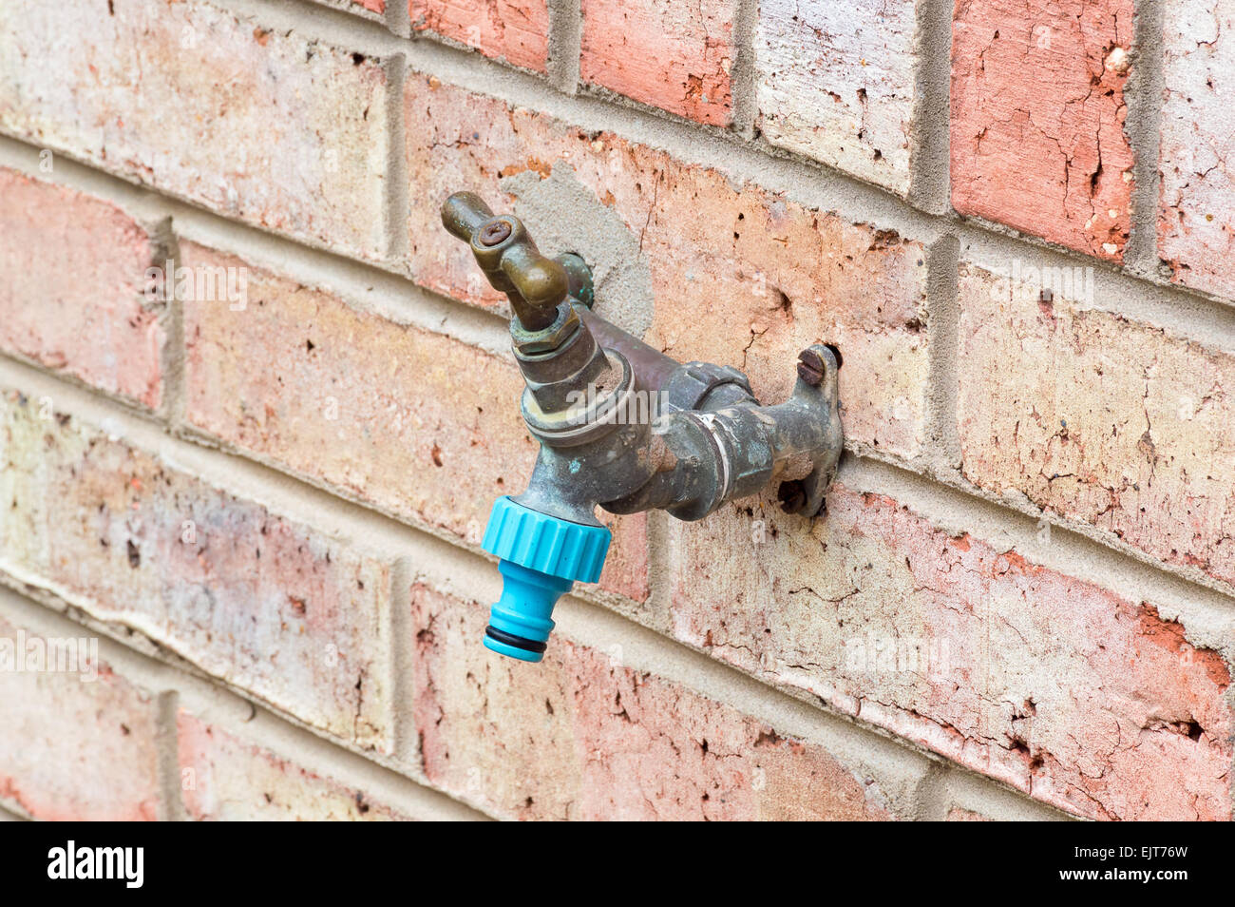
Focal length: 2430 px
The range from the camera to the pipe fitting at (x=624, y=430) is 28.4 inches.
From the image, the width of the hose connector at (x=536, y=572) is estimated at 1.4 inches.
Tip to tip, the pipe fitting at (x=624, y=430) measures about 5.7 inches.
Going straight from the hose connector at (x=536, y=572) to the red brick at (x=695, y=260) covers 5.4 inches.
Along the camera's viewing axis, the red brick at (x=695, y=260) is 32.2 inches out.
